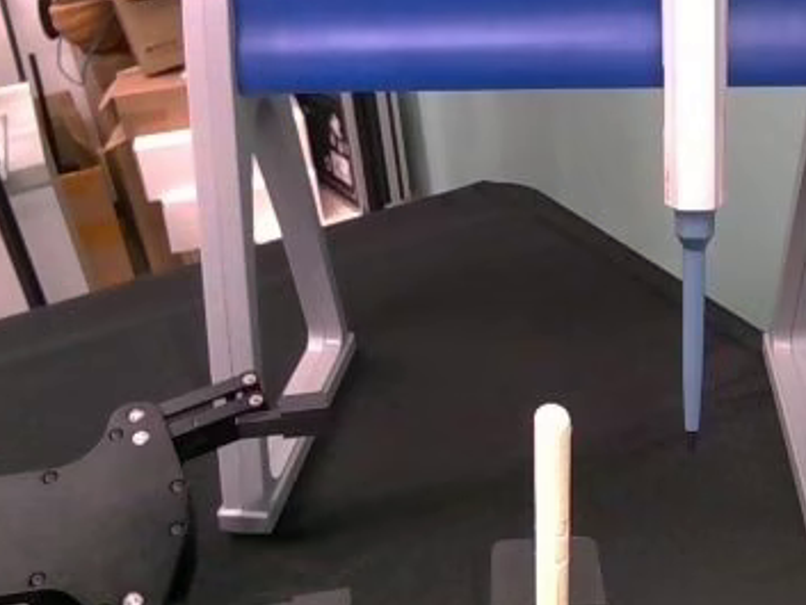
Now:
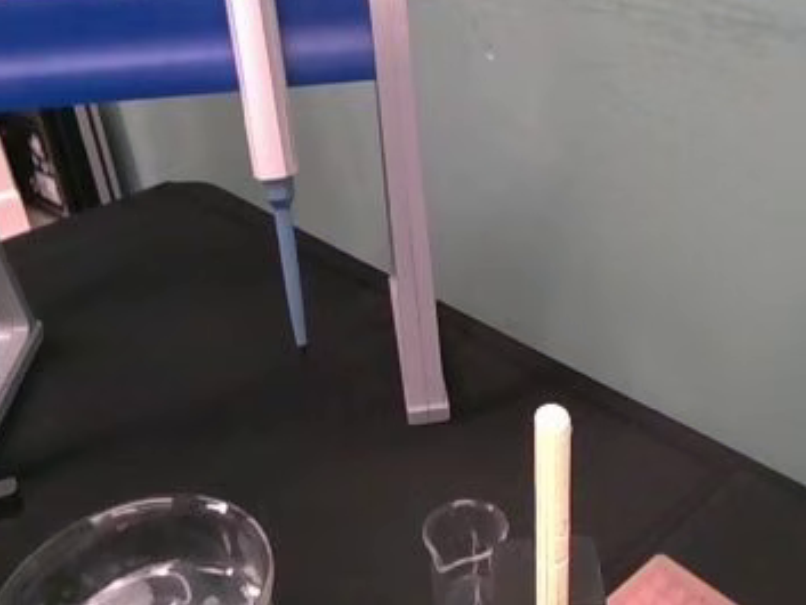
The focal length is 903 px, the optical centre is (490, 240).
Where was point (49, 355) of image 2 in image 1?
[361, 374]
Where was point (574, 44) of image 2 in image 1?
out of view
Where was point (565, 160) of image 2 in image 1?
out of view
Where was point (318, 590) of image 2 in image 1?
out of view
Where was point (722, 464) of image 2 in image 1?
out of view
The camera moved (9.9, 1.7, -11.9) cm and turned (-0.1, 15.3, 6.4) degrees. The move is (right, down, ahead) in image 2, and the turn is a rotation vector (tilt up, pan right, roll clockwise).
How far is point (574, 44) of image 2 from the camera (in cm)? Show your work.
Same point in image 1: out of view, so can't triangulate
Depth by eye ≈ 85.2 cm
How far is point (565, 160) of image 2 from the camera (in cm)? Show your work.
Same point in image 1: out of view, so can't triangulate
Depth by eye ≈ 92.1 cm
